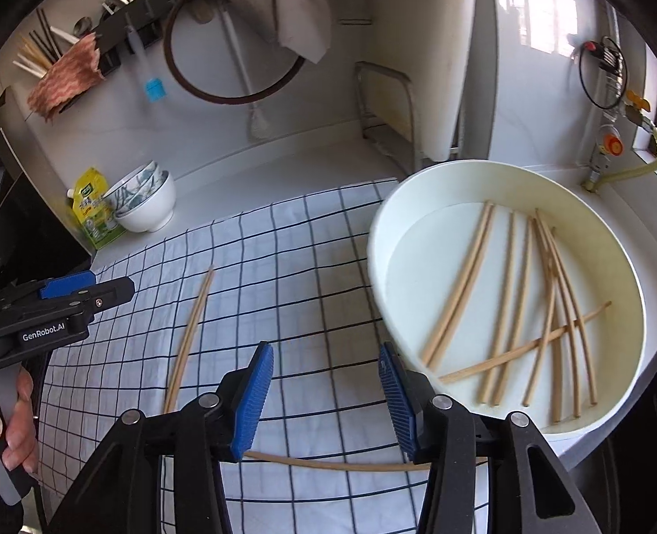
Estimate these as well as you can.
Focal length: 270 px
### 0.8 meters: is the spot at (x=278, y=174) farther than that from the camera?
no

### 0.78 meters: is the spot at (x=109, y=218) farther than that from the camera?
no

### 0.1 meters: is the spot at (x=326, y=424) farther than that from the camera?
yes

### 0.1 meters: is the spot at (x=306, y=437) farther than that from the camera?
yes

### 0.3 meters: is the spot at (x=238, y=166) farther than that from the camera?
yes

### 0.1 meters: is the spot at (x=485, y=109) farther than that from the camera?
yes

